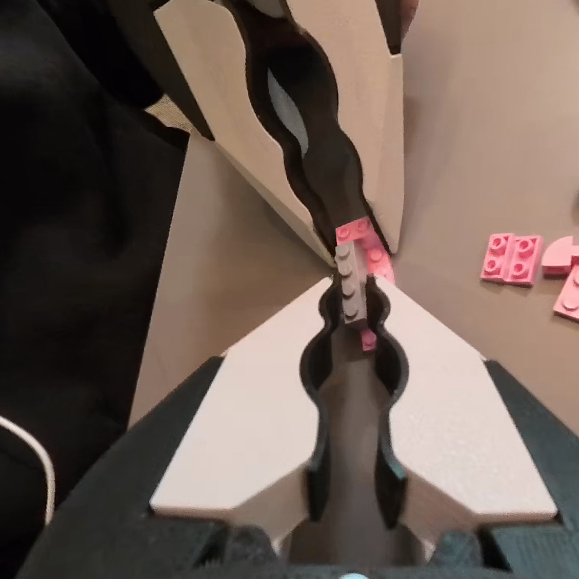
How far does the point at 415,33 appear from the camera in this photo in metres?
0.189

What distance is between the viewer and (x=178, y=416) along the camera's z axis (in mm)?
83

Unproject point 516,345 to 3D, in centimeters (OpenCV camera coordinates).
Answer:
(7.3, 1.8, 12.1)

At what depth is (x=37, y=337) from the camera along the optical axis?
21.4 centimetres

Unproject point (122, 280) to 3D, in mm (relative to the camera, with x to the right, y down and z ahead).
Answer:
(-85, -3, 239)

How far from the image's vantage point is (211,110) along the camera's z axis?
15.1 cm

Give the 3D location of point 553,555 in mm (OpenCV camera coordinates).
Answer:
(37, 37, 50)

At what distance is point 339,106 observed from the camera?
13.5cm

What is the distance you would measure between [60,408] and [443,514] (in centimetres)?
19.5

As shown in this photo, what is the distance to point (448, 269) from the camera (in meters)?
0.143

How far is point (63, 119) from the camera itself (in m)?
0.247

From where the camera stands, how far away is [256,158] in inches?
5.98

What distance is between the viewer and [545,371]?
11.3 centimetres
